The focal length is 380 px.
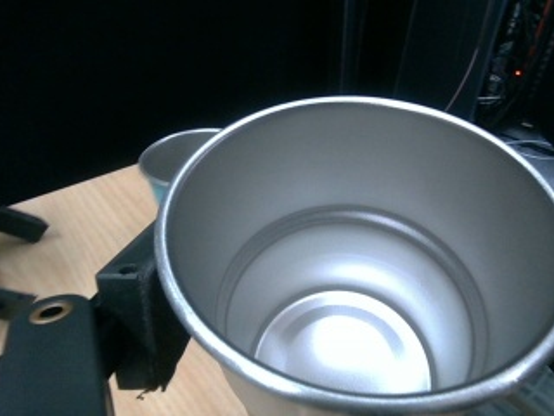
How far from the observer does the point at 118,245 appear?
14.78 inches

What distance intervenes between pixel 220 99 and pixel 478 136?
1.22 metres

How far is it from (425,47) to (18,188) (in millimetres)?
1398

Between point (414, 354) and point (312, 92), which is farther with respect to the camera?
point (312, 92)

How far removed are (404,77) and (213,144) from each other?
164.7 cm

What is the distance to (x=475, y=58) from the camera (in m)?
1.26

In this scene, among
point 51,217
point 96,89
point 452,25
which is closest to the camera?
point 51,217

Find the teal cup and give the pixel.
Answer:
(170,155)

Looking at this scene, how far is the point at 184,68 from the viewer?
43.42 inches

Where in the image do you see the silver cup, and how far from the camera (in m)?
(369, 260), 0.124 m

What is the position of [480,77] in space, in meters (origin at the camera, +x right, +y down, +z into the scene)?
(0.763, -0.492, 1.343)

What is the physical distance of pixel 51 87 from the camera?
2.957ft

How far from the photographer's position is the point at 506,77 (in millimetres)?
1611

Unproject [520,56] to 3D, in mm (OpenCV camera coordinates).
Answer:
(1137, -710, 1652)

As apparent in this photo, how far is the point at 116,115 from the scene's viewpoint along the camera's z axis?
1.03 meters

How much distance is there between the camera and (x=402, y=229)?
114 mm

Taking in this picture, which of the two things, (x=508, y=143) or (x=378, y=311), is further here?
(x=508, y=143)

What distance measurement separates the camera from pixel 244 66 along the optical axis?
124.2 centimetres

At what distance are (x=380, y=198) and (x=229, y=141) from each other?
0.05m
